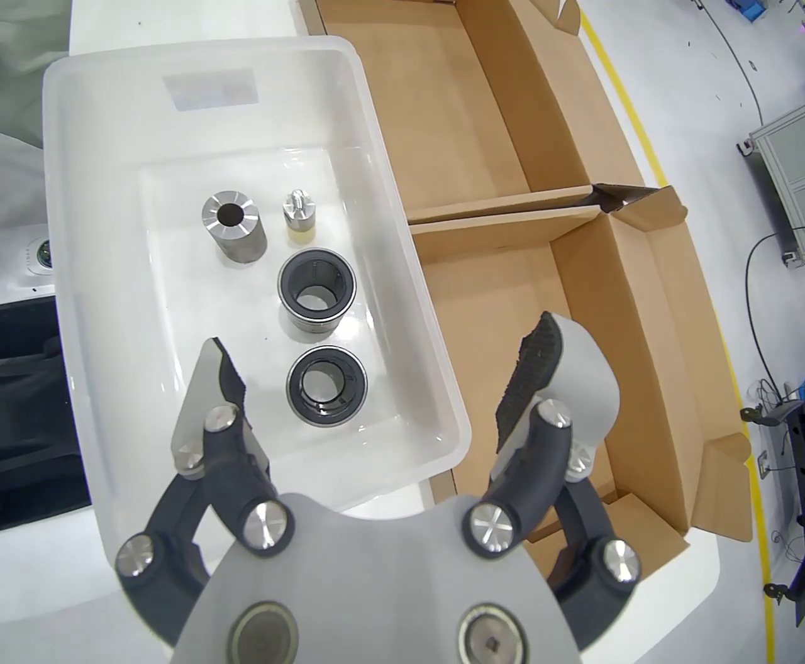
From the camera, how far is the box seen at <501, 132>?
A. 0.348 m
B. 0.166 m
A. 0.348 m
From the camera, how far is the black bearing seen at <314, 414>?
A. 0.377 m
B. 0.740 m
C. 0.192 m
C. 0.192 m
From the camera, how far is the grey metal cylinder seen at <230, 215>?
A. 0.418 m
B. 0.217 m
B. 0.217 m
Quick check: width of the black bearing seen at <314, 414>?
A. 0.050 m
B. 0.076 m
C. 0.114 m
A. 0.050 m
Give me the direct distance from the grey metal cylinder seen at <230, 215> to the box seen at <501, 132>.
A. 0.140 m
B. 0.475 m
C. 0.316 m
D. 0.210 m
C. 0.316 m
